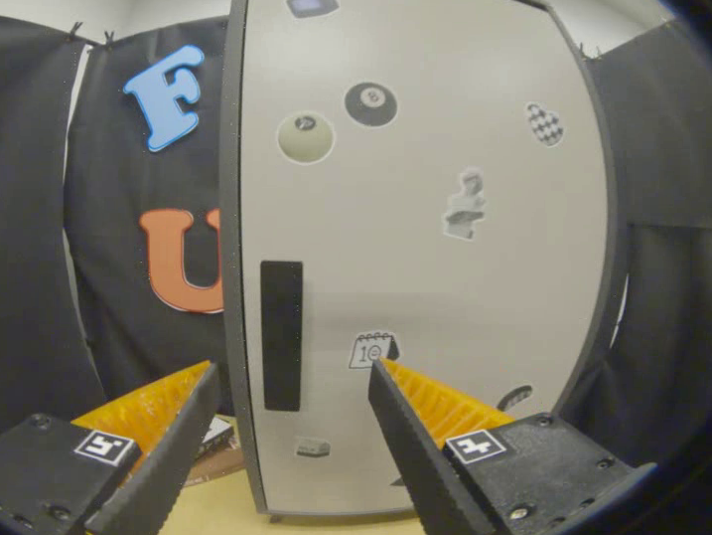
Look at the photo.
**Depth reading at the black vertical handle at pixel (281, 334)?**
Roughly 26.6 cm.

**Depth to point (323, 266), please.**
The depth is 25.8 cm.

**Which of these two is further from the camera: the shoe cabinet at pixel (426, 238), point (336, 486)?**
Point (336, 486).

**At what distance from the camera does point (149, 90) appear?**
I'd say 70.6 cm.

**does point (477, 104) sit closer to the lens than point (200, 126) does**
yes

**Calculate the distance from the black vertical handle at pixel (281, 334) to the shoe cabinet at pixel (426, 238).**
Looks like 15.1 cm.

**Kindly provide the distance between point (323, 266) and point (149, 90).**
They're about 96.2 cm apart.

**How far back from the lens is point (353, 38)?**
Estimated at 22.1 cm.

